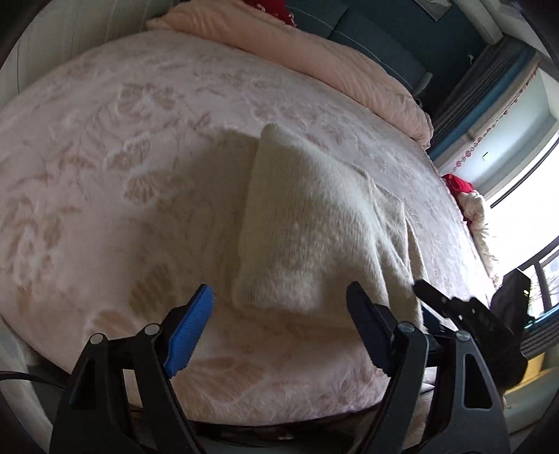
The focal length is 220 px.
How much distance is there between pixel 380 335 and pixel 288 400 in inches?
4.94

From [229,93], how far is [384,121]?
943 millimetres

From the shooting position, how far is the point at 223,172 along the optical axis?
0.234 metres

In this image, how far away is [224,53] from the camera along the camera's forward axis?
1.664 ft

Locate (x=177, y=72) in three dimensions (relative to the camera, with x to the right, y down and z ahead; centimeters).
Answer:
(-21.1, -32.7, 32.5)

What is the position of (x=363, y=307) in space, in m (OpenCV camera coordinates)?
(0.040, 0.037, 0.091)

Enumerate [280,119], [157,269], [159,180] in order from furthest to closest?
1. [280,119]
2. [159,180]
3. [157,269]

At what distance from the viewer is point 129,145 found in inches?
7.46

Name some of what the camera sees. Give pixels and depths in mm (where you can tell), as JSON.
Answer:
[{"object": "small cream fuzzy garment", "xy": [314, 224]}, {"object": "pink patterned bedspread", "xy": [122, 157], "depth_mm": 179}, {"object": "rolled peach duvet", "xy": [332, 59], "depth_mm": 713}]

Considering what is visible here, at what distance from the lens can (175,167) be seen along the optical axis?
207 mm

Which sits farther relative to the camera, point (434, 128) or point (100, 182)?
point (434, 128)

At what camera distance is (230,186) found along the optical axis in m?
0.229

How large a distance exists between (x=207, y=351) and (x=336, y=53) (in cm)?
120.9

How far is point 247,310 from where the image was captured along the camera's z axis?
16.6cm

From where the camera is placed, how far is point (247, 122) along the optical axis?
313 millimetres

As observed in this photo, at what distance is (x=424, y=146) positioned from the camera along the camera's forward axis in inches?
45.46

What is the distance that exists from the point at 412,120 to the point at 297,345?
4.584 ft

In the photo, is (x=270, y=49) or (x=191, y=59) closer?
(x=191, y=59)
